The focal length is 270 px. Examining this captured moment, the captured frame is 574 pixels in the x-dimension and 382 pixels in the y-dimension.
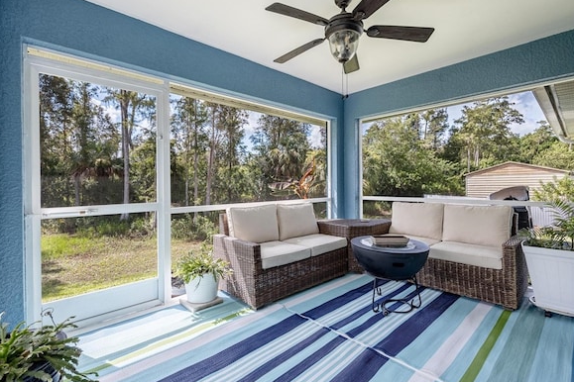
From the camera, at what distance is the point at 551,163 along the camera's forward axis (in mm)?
2993

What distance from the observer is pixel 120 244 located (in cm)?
263

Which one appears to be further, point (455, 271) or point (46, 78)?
point (455, 271)

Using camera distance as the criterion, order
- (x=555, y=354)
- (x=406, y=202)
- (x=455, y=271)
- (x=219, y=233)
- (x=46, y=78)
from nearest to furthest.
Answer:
(x=555, y=354), (x=46, y=78), (x=455, y=271), (x=219, y=233), (x=406, y=202)

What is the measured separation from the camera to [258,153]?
151 inches

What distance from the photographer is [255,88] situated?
351cm

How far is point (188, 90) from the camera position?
3.11m

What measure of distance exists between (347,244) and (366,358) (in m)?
1.74

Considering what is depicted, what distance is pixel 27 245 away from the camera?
6.94 feet

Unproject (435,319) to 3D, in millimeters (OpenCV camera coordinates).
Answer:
(1298, 1120, 2385)

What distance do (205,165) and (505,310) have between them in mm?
3387

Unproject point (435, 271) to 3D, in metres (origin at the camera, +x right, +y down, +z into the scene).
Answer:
(1.62, 0.88, 2.98)

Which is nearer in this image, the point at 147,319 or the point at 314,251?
the point at 147,319

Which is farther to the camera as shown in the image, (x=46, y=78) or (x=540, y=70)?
(x=540, y=70)

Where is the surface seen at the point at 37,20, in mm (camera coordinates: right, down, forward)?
(-1900, -1302, 2094)

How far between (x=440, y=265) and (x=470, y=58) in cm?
257

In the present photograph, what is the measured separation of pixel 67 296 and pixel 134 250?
60 cm

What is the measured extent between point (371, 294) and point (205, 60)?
3.13 meters

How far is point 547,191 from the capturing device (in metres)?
3.03

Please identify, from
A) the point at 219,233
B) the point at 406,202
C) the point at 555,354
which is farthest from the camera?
the point at 406,202

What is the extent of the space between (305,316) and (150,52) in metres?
2.89

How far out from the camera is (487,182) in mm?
3416

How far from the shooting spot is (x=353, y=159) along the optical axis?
4659 mm
